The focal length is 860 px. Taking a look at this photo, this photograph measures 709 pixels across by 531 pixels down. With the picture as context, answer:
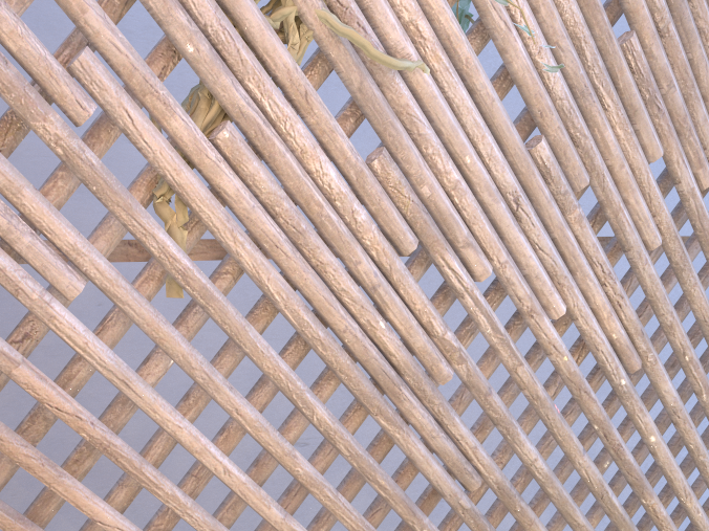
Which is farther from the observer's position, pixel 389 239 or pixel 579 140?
pixel 579 140

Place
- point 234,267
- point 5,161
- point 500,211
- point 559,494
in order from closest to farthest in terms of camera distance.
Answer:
point 5,161 → point 234,267 → point 500,211 → point 559,494

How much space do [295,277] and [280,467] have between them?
1.67m

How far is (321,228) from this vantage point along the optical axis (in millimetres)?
1302

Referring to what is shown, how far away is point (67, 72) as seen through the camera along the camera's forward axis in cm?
110

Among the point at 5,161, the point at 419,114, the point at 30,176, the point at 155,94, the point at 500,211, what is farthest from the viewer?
the point at 30,176

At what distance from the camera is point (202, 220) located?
1.20 metres

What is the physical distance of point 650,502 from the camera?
5.79 feet

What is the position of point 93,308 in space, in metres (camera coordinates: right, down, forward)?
(-0.74, 0.11, 2.54)

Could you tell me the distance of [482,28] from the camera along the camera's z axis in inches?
59.7

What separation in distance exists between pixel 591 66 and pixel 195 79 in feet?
4.52

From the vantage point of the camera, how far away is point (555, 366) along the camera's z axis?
5.24 ft

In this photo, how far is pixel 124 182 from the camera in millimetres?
2579

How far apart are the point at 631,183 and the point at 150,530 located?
3.30ft

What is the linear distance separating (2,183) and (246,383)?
1761 mm

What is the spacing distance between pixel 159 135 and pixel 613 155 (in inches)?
31.5

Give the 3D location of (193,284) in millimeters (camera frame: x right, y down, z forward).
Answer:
(-209, 24, 1183)

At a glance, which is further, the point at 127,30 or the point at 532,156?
the point at 127,30

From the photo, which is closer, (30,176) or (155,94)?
(155,94)

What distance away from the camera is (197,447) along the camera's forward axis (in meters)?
1.19

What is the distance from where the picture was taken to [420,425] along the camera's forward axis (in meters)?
1.41

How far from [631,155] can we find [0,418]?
1744 mm

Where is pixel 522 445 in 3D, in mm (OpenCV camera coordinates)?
(302, 307, 1543)
